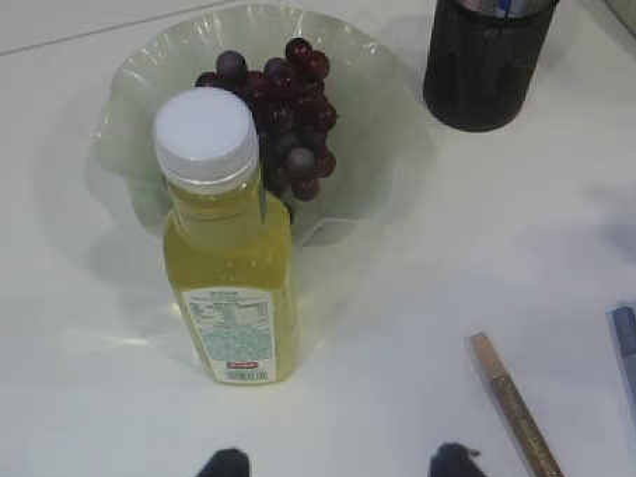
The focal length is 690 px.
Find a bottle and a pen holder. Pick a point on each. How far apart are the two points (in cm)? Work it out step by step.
Bottle: pixel (227, 239), depth ≈ 30.6 cm
Pen holder: pixel (485, 48), depth ≈ 46.9 cm
Gap across the image ≈ 21.1 cm
Depth gap = 46.9 - 30.6 = 16.3 cm
Straight-line distance = √(gap across the image² + depth gap²) = √(21.1² + 16.3²) = 26.7 cm
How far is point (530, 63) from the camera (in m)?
0.493
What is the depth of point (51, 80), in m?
0.559
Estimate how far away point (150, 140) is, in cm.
48.5
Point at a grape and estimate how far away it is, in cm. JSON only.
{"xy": [301, 160], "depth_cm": 43.7}
